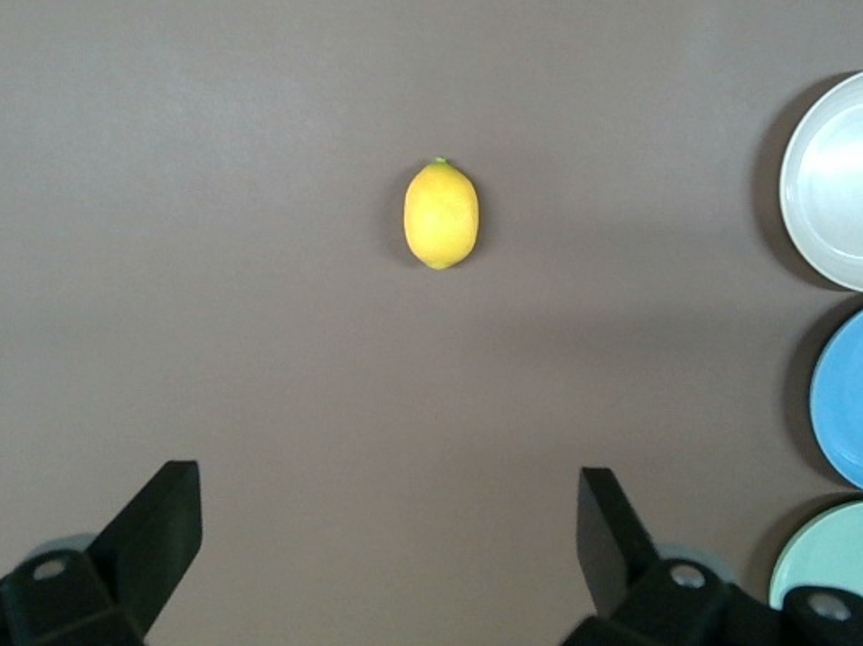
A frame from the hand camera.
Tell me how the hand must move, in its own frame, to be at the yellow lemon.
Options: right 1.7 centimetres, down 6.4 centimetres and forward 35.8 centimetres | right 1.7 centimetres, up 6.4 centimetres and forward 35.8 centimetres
right 1.7 centimetres, up 6.4 centimetres and forward 35.8 centimetres
